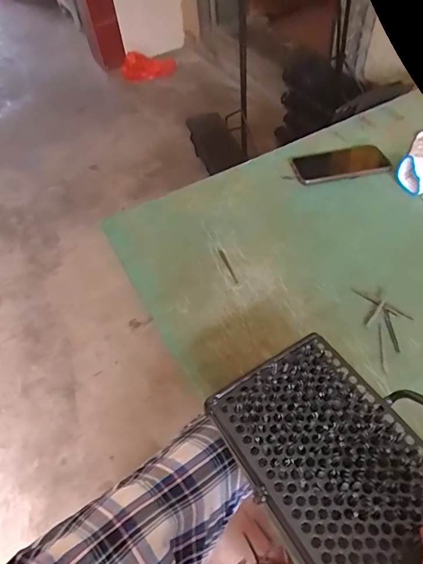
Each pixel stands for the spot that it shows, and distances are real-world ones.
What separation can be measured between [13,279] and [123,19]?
1.840 meters

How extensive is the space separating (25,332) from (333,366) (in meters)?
1.135

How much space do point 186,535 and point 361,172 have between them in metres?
0.619

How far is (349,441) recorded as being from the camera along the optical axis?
352 millimetres

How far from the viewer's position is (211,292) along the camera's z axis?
21.96 inches

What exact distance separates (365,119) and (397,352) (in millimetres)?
524

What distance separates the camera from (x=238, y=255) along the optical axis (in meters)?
0.594

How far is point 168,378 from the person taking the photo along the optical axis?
110.3cm

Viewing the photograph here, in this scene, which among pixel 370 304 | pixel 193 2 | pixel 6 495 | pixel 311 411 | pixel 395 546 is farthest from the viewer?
pixel 193 2

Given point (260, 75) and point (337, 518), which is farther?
point (260, 75)

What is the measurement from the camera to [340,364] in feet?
1.333

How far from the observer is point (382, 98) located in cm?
84.2

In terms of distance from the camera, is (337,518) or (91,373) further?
(91,373)

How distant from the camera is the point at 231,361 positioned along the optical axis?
0.490 m

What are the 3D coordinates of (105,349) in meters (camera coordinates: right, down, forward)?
(-0.341, 0.217, 1.259)

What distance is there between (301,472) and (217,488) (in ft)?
0.558

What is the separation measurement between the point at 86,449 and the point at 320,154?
92.3 cm

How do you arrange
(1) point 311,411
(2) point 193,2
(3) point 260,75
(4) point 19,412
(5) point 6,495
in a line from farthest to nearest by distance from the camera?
(2) point 193,2
(3) point 260,75
(4) point 19,412
(5) point 6,495
(1) point 311,411

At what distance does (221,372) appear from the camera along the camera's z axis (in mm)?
490

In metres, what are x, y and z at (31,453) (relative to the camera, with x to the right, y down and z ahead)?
(-0.481, 0.458, 1.046)

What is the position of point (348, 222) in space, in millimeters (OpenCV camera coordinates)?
(223, -97, 635)

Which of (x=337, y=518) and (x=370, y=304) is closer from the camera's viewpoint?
(x=337, y=518)

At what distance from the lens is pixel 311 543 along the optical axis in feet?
1.021
